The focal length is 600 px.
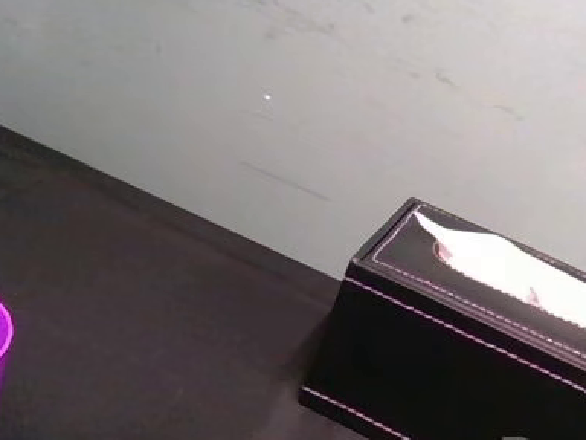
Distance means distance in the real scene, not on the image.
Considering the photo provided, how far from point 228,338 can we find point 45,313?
104 mm

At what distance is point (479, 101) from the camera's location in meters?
0.634

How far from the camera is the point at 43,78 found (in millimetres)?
864

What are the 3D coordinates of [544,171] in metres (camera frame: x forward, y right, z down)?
(0.625, 0.267, -0.051)

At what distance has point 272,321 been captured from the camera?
39.8cm

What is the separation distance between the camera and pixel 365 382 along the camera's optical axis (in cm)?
31.1

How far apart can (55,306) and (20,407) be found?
3.20 inches

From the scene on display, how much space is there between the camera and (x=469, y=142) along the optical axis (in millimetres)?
650

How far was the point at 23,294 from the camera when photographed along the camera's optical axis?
35.7 centimetres

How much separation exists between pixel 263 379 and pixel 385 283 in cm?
10.3

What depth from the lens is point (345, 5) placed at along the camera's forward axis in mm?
667

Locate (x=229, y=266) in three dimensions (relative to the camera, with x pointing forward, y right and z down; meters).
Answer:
(0.444, -0.046, 0.035)

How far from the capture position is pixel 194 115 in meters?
0.784

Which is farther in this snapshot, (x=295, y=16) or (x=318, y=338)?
(x=295, y=16)

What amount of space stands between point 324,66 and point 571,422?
513mm

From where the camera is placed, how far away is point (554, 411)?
0.270 m

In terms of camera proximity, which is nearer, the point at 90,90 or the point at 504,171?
the point at 504,171

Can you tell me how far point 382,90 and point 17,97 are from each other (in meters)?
0.534

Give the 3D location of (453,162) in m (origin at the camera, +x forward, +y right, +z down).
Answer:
(0.664, 0.179, -0.063)

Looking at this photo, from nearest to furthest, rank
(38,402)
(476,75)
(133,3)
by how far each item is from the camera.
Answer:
(38,402)
(476,75)
(133,3)

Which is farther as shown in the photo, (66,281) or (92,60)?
(92,60)

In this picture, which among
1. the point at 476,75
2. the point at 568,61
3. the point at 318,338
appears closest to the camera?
the point at 318,338

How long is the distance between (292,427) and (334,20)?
0.491m
